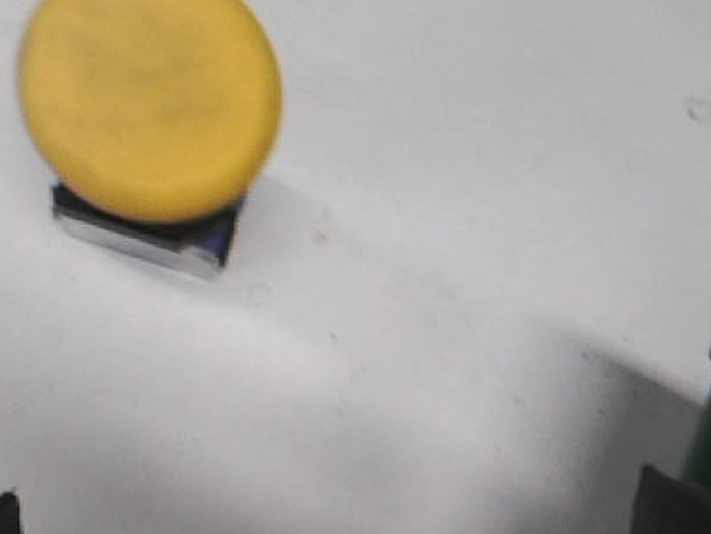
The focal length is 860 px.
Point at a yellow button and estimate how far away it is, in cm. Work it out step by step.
Location: (151, 85)
Edges: (20, 93), (280, 93)
Span in pixels = 280 - 20 = 260 px
Physical span ~ 3.8 cm
Distance from the camera = focal length * physical span / span in pixels = 860 * 3.8 / 260 = 12.6 cm
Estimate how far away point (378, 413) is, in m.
0.209
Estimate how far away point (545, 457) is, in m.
0.216
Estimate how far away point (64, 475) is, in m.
0.193
